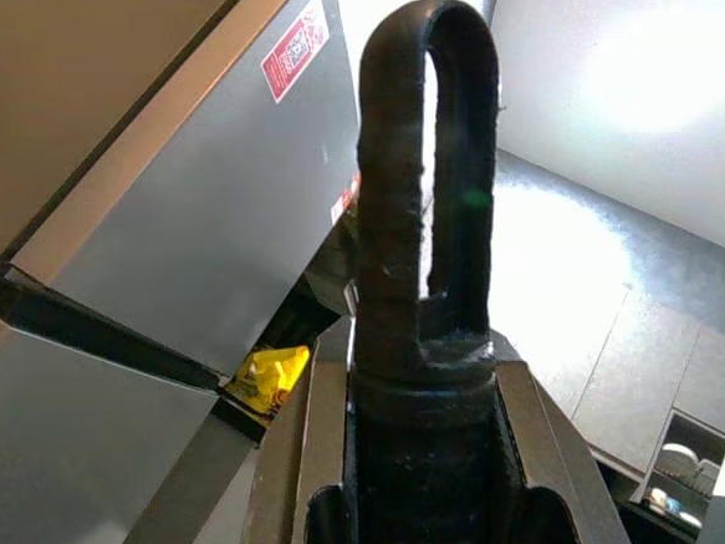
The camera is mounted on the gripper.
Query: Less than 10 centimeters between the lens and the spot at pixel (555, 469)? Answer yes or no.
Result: Yes.
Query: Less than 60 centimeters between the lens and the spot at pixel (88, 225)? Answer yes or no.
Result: Yes.
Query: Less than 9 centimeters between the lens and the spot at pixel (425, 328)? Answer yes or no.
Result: Yes.
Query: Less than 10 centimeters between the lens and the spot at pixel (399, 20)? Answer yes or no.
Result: Yes.
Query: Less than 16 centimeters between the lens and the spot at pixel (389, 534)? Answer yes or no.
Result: Yes.
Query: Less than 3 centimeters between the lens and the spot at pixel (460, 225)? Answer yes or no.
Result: No.
